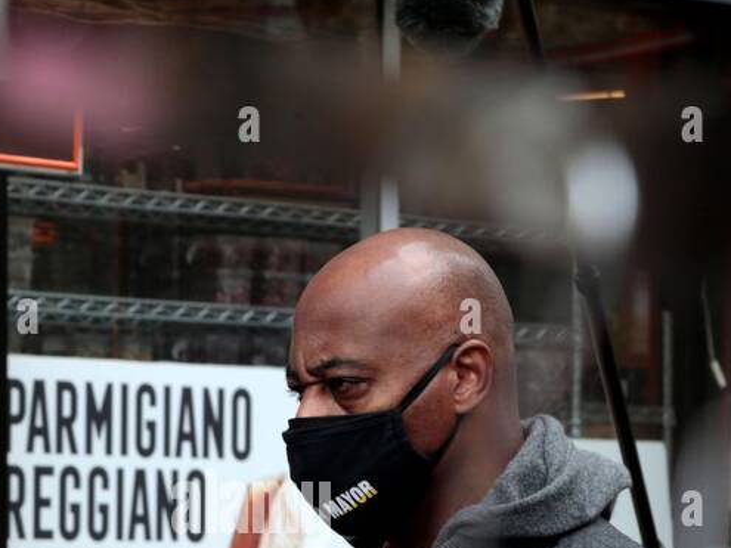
[request] how far away is the black face mask at x=365, y=466 from the camera in this shot
(Unit: metres)
[reply] Looks like 2.50 metres.
[request] What's the camera's distance to the spot at pixel x=458, y=121 (metres)?
[reply] 2.29 metres from the camera.
[request] Could you work out the distance between the black face mask at x=365, y=466 and the spot at pixel x=510, y=90 (metres)?
[reply] Just about 0.37 metres.
[request] What's the z-distance of the spot at pixel x=510, y=90 from the camera (metres)?
[reply] Around 2.27 metres.
[request] Does the spot at pixel x=464, y=430 sit beyond the 1 metre mark from the camera? (yes/no)
[reply] yes
[request] What's the depth to the spot at pixel x=439, y=107 (metres)?
[reply] About 2.28 metres from the camera.
[request] What distance separates the spot at pixel x=464, y=430 from the spot at pixel x=439, y=107 (metres)?
[reply] It's about 0.33 metres.
